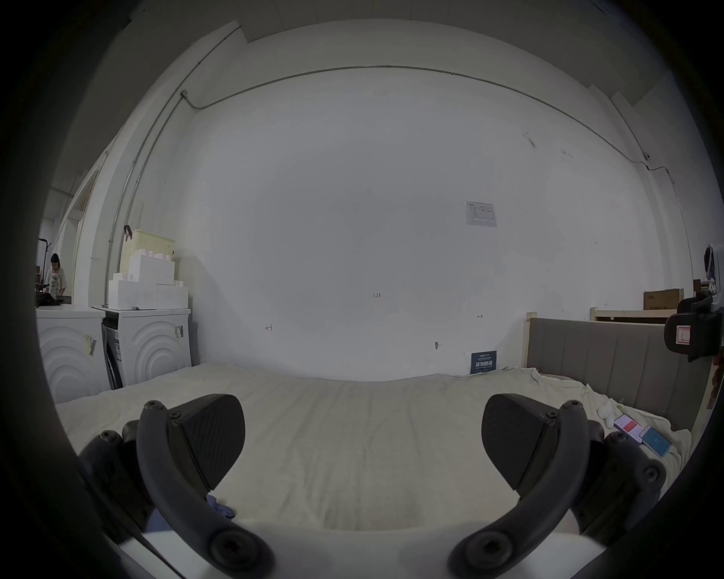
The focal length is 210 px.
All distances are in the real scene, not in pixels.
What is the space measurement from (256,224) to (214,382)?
978 millimetres

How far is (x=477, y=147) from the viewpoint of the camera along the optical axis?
1193 millimetres

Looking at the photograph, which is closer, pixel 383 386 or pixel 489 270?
pixel 383 386

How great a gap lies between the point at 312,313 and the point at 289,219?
0.598m

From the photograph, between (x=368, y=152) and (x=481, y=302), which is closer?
(x=481, y=302)

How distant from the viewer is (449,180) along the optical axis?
1.189 m

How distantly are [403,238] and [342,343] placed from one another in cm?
68.6

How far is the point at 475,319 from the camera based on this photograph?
1.125 m

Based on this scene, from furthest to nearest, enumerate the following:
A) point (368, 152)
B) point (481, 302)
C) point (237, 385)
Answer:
point (368, 152)
point (481, 302)
point (237, 385)

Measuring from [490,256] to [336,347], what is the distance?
3.470 ft

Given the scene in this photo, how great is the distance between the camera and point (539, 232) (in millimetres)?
1124

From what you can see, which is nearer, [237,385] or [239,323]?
[237,385]

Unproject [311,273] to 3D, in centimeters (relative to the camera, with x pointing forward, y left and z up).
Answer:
(119.8, 29.3, 9.6)

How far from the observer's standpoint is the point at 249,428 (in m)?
0.516

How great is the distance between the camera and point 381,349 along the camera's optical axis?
1.144 meters

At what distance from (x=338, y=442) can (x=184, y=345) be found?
1211 millimetres

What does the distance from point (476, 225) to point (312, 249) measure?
1.011m

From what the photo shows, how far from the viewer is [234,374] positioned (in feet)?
3.230

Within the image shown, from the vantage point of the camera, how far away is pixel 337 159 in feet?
4.067

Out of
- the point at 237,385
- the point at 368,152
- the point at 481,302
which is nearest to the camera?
the point at 237,385

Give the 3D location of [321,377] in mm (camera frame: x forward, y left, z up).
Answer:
(1144, 237, -502)

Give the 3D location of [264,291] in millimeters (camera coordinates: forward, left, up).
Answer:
(1210, 599, -6)

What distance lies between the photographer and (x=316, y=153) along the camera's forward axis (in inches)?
49.33
